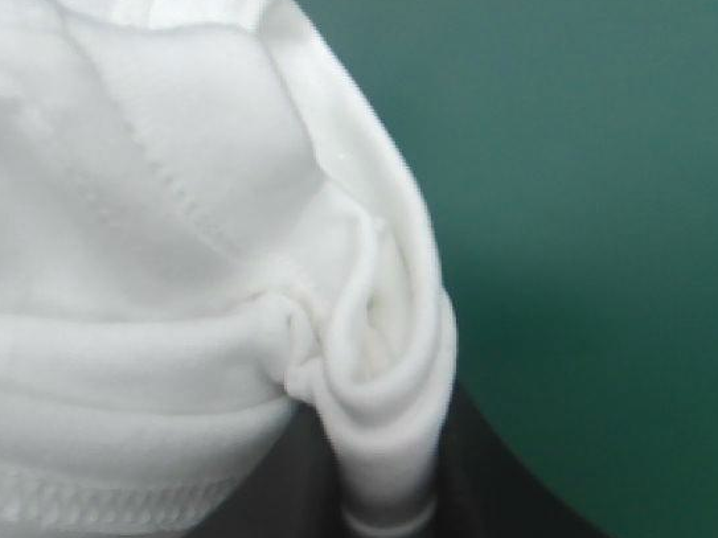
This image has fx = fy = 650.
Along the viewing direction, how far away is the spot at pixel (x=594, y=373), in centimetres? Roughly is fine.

15 centimetres

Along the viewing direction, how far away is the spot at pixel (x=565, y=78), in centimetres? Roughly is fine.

14 centimetres

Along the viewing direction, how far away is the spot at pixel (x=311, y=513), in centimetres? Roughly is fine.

8 centimetres

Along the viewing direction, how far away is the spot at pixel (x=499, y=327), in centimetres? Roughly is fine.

15 centimetres

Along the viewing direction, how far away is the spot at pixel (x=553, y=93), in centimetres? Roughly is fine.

14 centimetres

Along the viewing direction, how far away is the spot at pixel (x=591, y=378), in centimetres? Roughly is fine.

15 centimetres

